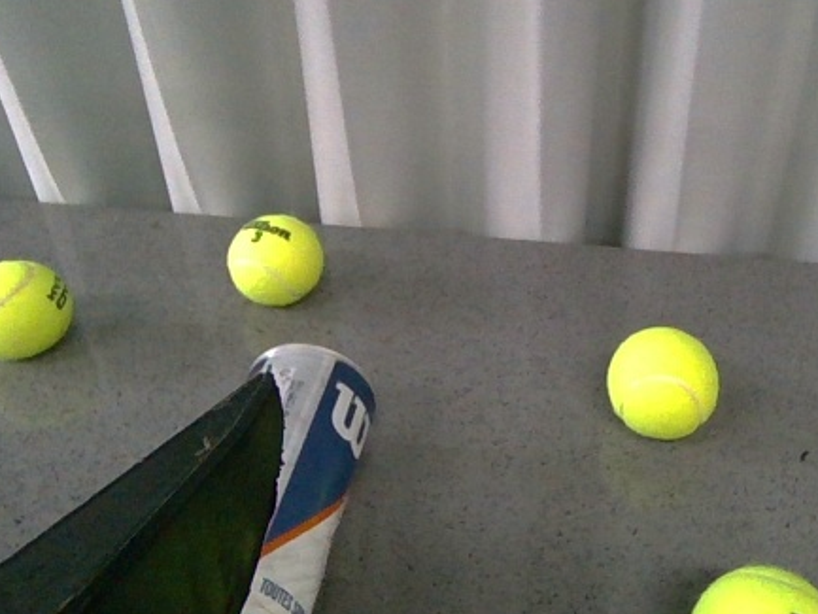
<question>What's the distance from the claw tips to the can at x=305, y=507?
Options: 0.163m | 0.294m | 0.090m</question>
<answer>0.294m</answer>
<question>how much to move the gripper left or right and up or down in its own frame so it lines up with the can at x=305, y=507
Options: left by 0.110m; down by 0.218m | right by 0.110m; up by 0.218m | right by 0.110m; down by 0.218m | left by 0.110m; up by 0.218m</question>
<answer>left by 0.110m; down by 0.218m</answer>
